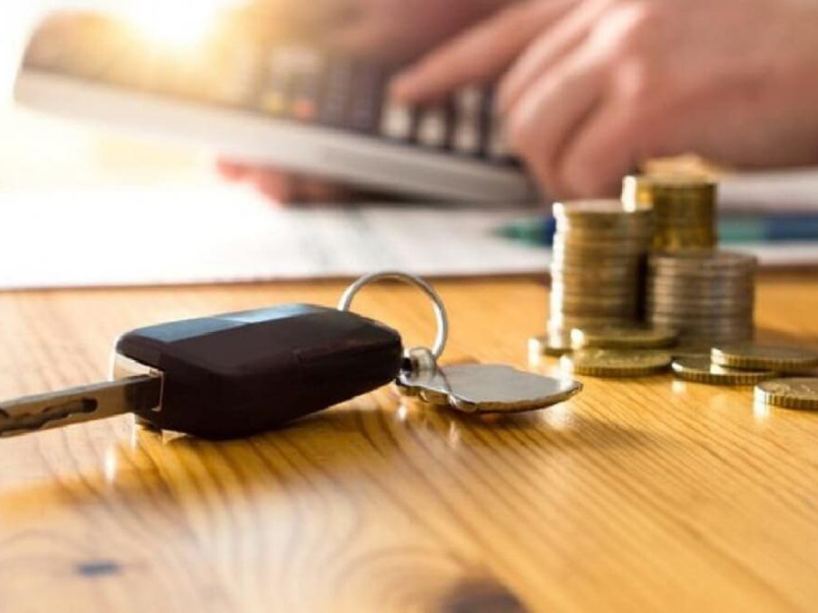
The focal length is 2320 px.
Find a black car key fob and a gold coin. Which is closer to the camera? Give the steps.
Black car key fob: at (259, 365), depth ≈ 43.8 cm
Gold coin: at (616, 362), depth ≈ 50.6 cm
Depths: 43.8 < 50.6
Closer: black car key fob
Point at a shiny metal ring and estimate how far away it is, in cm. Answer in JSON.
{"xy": [411, 282], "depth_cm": 50.4}
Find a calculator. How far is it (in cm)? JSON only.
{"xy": [272, 109], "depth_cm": 87.7}
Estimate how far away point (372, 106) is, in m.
0.897
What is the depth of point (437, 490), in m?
0.412
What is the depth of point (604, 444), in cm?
44.2
